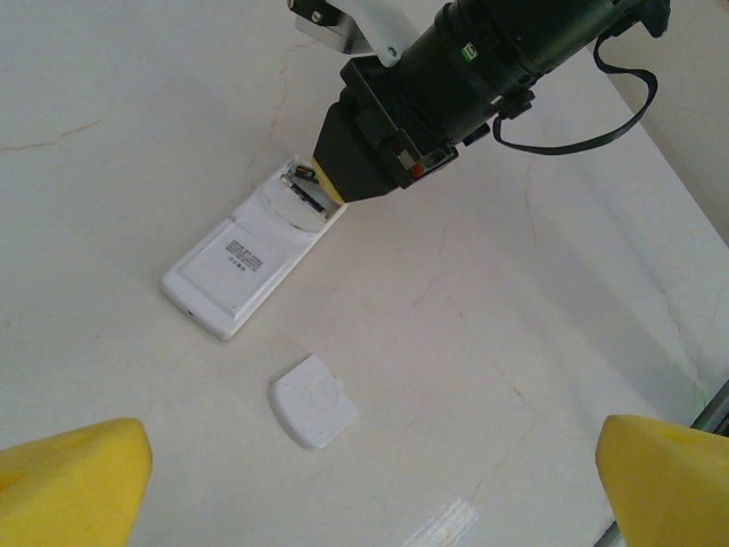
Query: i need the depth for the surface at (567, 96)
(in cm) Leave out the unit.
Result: 55.4
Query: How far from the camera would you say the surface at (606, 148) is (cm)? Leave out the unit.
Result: 54.3
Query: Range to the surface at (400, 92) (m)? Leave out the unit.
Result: 0.230
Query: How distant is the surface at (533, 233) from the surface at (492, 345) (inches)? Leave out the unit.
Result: 5.3
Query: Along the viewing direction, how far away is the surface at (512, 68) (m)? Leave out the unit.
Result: 0.205
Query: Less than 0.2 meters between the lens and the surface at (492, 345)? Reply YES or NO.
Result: NO
